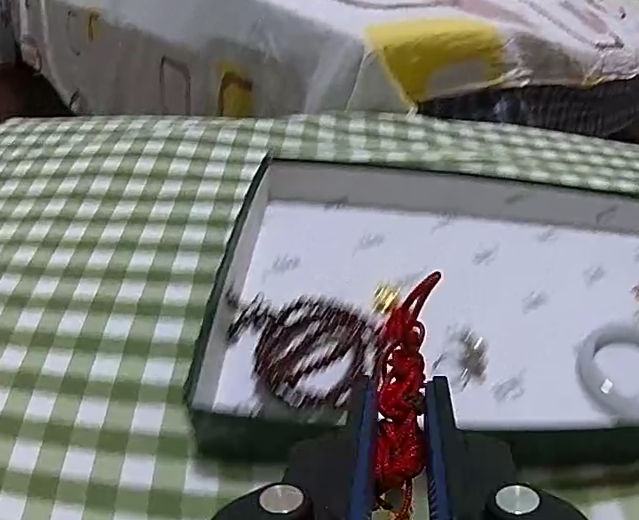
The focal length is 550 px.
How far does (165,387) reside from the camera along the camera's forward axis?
25.4 centimetres

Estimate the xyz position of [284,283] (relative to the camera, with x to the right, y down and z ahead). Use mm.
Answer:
(-20, 13, 315)

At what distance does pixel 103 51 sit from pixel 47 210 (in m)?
0.814

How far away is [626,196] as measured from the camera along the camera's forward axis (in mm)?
359

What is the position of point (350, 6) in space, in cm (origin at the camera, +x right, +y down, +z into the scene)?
(3.0, -31.5, 63.3)

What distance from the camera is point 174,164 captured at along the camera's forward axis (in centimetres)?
42.5

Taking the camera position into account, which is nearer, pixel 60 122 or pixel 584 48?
pixel 60 122

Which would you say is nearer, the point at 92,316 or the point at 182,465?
the point at 182,465

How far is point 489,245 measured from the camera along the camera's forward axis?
1.159 feet

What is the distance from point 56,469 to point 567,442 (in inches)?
8.73

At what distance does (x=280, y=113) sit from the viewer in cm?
65.2

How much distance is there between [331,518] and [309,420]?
0.124 m

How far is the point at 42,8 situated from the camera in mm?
1350

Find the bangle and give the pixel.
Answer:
[634,372]

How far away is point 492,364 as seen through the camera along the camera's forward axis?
0.269m

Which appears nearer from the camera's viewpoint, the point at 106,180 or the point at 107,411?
the point at 107,411

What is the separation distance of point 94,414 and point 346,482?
19.1cm

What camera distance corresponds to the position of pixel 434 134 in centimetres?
52.3
